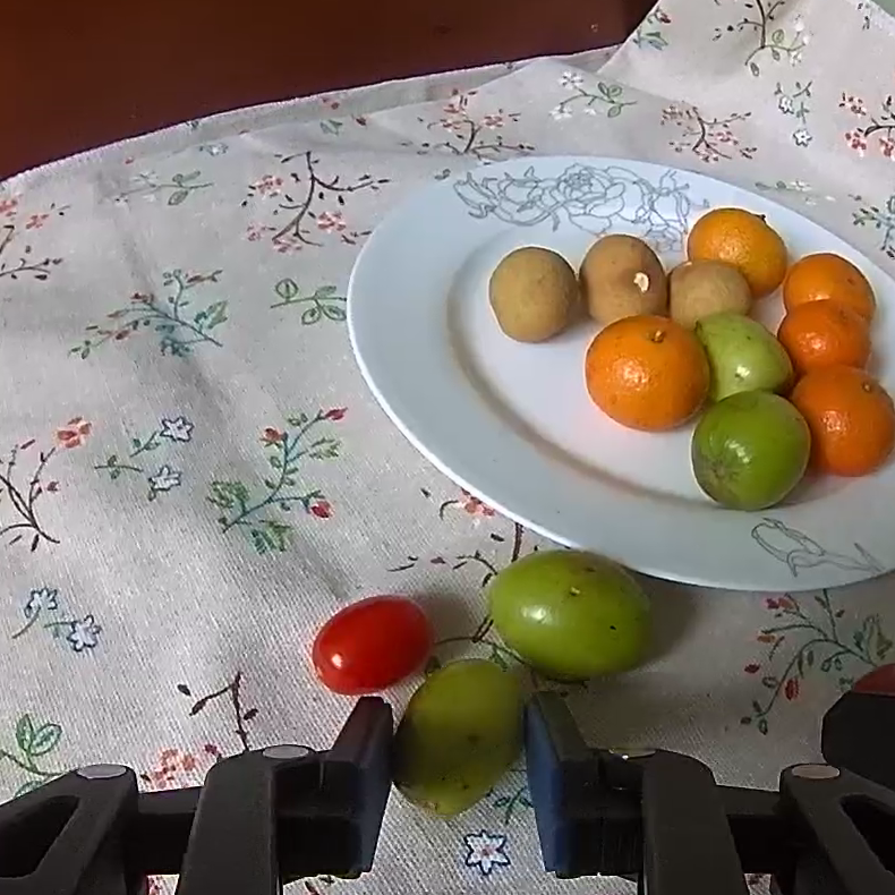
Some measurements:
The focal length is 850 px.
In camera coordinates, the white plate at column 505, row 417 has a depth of 23 centimetres.
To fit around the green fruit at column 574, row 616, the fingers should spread 3 centimetres.
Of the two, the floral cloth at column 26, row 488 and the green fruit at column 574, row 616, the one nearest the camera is the green fruit.
